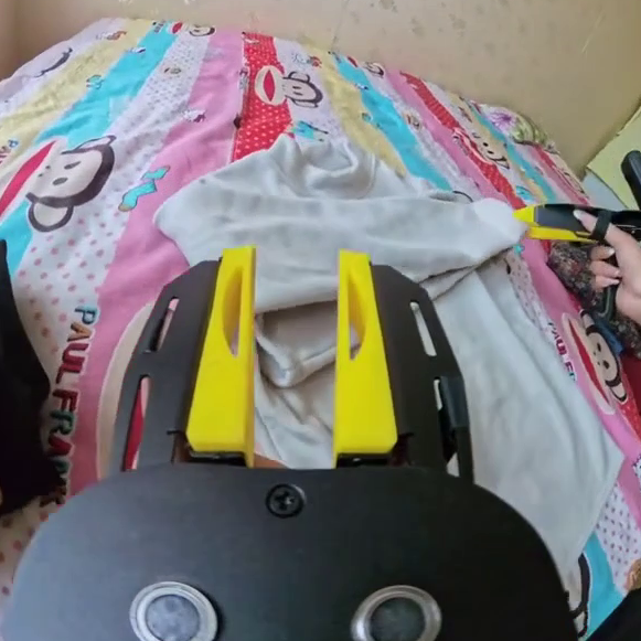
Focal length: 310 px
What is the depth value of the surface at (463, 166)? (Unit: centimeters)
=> Roughly 69.8 centimeters
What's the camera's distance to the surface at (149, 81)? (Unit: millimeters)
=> Roughly 457 millimeters
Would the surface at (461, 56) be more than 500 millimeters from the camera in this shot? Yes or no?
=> Yes
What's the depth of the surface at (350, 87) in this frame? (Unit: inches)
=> Roughly 27.6 inches
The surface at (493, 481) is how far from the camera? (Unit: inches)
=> Roughly 11.1 inches
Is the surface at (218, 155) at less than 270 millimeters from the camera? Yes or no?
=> No
